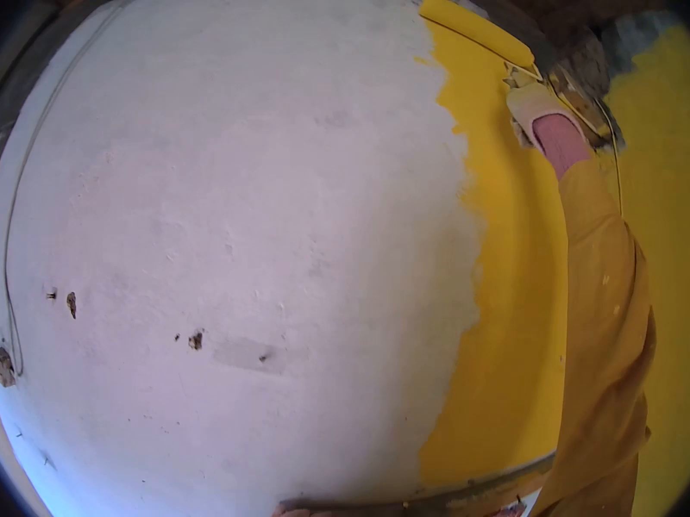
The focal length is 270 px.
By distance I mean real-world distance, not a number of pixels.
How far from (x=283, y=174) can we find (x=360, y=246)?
0.348 ft

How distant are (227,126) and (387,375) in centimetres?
31.7

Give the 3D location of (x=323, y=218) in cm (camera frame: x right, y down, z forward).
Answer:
(-2.1, -3.9, 25.8)

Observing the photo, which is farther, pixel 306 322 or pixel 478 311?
pixel 478 311

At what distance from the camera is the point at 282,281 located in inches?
9.65

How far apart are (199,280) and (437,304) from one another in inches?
9.67

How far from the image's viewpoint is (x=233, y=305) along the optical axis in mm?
235

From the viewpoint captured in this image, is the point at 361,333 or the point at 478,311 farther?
the point at 478,311

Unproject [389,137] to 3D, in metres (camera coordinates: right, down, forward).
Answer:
(0.051, -0.139, 0.281)

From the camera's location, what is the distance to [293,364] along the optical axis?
9.43 inches

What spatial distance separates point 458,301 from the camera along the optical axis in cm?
27.7

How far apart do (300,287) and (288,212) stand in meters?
0.073

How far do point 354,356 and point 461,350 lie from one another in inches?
4.98

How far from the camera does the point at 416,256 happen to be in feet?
0.897

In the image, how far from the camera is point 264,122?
0.253 meters

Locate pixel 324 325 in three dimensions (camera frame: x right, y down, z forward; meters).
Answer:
(-0.020, 0.065, 0.249)

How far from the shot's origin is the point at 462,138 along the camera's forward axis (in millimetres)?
298

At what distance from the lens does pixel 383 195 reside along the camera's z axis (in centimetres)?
27.3

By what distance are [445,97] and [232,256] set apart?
341mm

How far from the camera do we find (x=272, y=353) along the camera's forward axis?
0.237 metres
